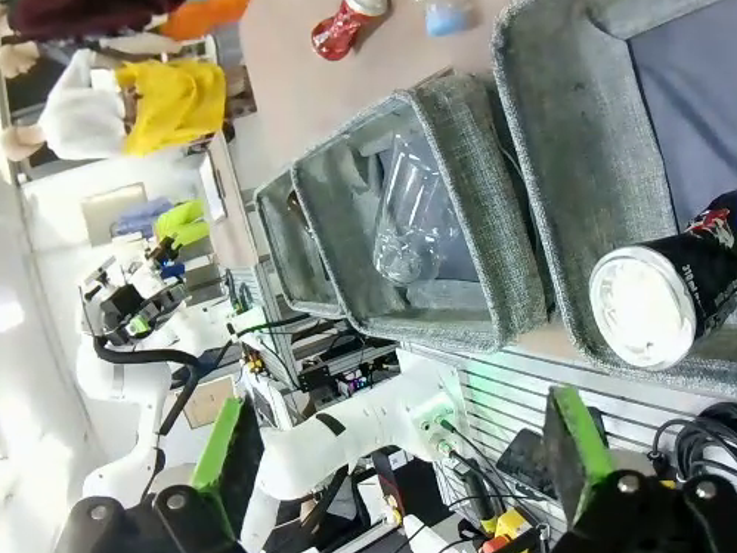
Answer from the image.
(1) Estimate the camera's range to the spot at (327,182). Give it in inches. A rough figure will do.
Solution: approximately 25 inches
(2) Camera-to-spot at (603,491) range, in inches? A rough figure will do.
Solution: approximately 4 inches
(3) Which one is closer to the lens, the spot at (157,190) or the spot at (556,442), in this image?
Solution: the spot at (556,442)
(4) what depth is the spot at (43,225) at
Give it in inches. A rough figure will do.
Solution: approximately 189 inches
(5) What is the depth value of the spot at (476,5), in inches? A rough figure will do.
Solution: approximately 16 inches
